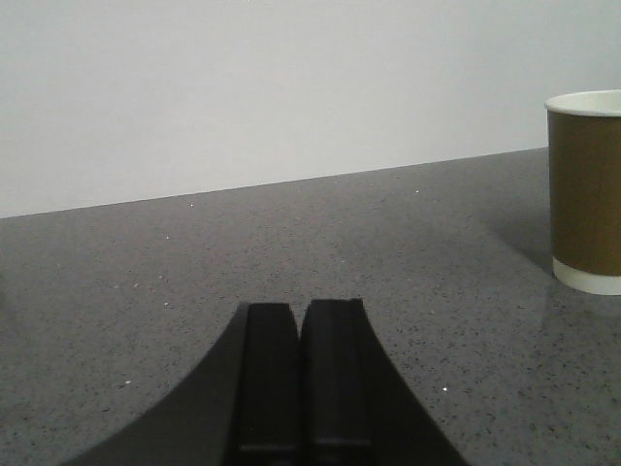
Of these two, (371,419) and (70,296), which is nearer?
(371,419)

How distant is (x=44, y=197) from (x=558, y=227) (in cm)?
62.4

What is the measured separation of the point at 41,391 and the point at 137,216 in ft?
1.081

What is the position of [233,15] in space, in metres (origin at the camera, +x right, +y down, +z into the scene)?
(-0.085, -0.254, 0.618)

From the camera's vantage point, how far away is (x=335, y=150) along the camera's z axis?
27.36 inches

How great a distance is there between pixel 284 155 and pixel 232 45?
16.4cm

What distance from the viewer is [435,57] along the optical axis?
0.666m

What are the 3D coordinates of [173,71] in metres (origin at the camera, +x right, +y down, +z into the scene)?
(-0.165, -0.186, 0.632)

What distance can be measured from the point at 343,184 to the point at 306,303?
30.6 cm

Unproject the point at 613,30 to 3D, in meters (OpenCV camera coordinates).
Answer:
(0.444, -0.258, 0.681)

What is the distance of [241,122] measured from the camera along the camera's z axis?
0.665 metres

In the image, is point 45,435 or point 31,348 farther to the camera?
point 31,348

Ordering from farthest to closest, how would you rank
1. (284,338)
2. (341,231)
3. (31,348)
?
(341,231) → (31,348) → (284,338)

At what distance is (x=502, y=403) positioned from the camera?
0.258m

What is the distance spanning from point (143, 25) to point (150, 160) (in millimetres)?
174

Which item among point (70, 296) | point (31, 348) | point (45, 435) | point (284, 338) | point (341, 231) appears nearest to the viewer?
point (284, 338)

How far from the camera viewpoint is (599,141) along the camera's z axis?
0.999ft

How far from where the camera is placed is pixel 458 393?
0.879 feet

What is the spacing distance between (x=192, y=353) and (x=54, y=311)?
152 mm

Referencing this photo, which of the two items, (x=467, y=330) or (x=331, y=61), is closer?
(x=467, y=330)

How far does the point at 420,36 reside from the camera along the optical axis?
65.4 centimetres

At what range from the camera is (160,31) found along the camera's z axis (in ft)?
2.016

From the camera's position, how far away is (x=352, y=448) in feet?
0.234
